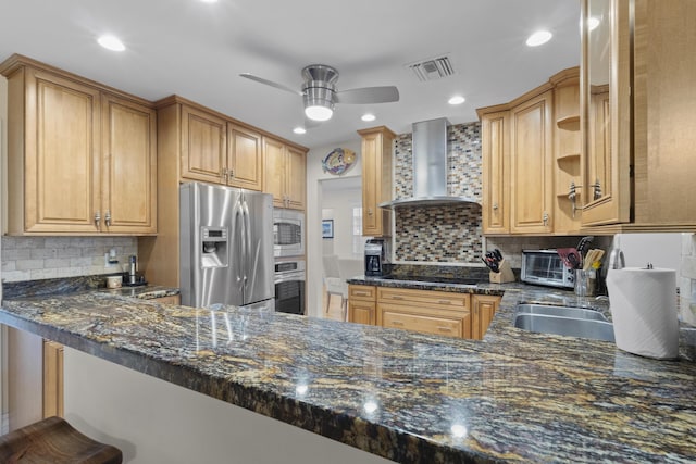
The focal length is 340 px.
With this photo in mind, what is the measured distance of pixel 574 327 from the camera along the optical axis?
5.81 ft

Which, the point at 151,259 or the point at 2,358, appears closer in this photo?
the point at 2,358

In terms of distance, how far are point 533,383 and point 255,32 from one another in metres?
2.00

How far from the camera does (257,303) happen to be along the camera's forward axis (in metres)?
3.20

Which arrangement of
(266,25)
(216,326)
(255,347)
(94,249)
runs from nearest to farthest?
(255,347) < (216,326) < (266,25) < (94,249)

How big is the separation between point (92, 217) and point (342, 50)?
2.06 meters

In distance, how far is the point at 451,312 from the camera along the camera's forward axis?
2.76 metres

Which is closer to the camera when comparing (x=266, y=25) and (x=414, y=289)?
(x=266, y=25)

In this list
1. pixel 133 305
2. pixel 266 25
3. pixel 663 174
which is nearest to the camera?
pixel 663 174

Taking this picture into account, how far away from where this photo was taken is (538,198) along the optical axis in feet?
8.66

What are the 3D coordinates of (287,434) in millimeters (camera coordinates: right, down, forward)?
(-137, 458, 772)

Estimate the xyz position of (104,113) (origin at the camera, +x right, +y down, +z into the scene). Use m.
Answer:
(-1.78, -0.87, 2.50)

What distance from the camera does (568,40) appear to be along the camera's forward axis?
1899 millimetres

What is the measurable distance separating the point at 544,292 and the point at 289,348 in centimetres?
219

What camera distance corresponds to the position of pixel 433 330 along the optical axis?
2818 millimetres

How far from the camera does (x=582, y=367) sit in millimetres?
806

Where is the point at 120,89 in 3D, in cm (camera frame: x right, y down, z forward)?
(-169, -106, 253)

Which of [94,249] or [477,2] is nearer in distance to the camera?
[477,2]

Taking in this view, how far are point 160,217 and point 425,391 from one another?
2804 mm

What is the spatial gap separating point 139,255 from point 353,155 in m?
2.35

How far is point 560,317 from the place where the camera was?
181cm

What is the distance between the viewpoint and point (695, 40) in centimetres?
54

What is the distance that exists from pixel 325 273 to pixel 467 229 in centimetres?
297
